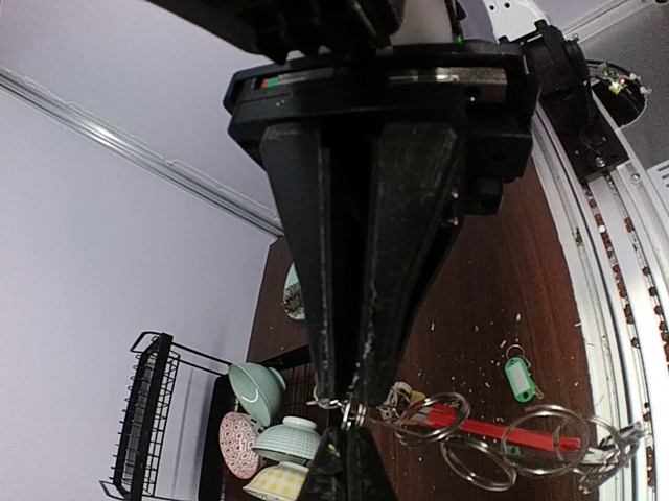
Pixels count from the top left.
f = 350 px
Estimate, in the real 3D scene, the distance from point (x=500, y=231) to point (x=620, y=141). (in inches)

They're about 7.5 inches apart.

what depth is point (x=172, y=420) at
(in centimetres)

62.5 centimetres.

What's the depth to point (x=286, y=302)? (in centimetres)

Roughly 70.7 centimetres.

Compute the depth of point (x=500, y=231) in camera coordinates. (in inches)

16.1 inches.

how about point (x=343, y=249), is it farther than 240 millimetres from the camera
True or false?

false

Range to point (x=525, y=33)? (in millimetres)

The camera is 271 millimetres from point (x=525, y=33).

